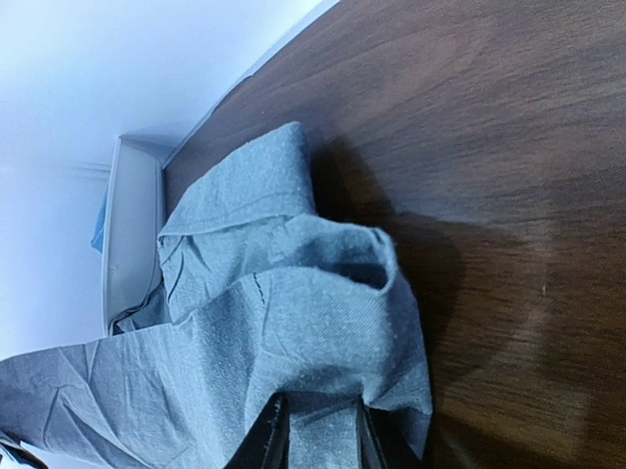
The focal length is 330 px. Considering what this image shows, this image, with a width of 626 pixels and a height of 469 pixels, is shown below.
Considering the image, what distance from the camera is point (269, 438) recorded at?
0.07 meters

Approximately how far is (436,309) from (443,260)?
1.3 centimetres

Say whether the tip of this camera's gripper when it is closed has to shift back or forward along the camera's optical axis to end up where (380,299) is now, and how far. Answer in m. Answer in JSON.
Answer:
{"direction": "back", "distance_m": 0.022}

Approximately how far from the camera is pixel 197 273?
0.571ft

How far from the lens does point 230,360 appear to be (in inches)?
4.69

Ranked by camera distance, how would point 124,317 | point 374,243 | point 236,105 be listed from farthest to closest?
point 124,317, point 236,105, point 374,243

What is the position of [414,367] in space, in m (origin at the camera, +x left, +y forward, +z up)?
(-0.024, 0.077, -0.034)

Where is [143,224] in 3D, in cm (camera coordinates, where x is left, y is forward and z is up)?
(20.8, 35.8, 1.0)

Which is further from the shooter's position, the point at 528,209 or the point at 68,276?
the point at 68,276

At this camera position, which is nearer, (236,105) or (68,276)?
(236,105)

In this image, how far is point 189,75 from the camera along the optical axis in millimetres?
264

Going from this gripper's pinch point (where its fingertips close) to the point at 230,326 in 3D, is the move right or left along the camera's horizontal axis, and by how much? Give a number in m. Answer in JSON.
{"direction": "left", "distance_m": 0.036}

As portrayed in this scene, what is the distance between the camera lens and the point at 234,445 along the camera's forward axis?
112 millimetres

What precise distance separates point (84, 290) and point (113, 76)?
532mm

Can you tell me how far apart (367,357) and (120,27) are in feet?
0.86

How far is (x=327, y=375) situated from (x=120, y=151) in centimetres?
44.5

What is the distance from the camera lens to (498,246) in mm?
67

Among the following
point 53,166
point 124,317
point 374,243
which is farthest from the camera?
point 53,166

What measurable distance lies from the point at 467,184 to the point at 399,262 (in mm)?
29

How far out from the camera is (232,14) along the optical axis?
182 mm

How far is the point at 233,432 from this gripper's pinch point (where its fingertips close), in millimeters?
50

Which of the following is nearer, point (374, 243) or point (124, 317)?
point (374, 243)

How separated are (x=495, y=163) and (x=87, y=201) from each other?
0.76 meters

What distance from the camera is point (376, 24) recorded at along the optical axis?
4.09 inches

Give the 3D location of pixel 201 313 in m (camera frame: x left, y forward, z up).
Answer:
(0.048, 0.127, -0.033)

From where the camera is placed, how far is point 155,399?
0.18 metres

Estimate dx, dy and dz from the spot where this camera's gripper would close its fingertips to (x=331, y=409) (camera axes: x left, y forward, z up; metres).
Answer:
(-0.002, -0.007, 0.004)
